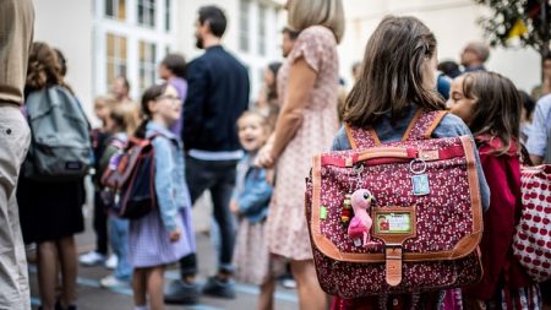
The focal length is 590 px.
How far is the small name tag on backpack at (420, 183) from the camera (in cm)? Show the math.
Edge pixels: (420, 174), (420, 195)
Real size ≈ 6.6 cm
Size in pixels = 195 − 174 = 21 px
Distance from the camera = focal length × real size ÷ size in pixels = 590 × 6.6 ÷ 21 = 185.4 cm
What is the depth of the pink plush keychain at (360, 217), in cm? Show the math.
Edge pixels: (359, 188), (364, 246)
Real size ≈ 18.0 cm
Size in pixels = √((364 − 359)² + (246 − 188)²) = 58 px
Distance from the camera = focal length × real size ÷ size in pixels = 590 × 18.0 ÷ 58 = 183.1 cm
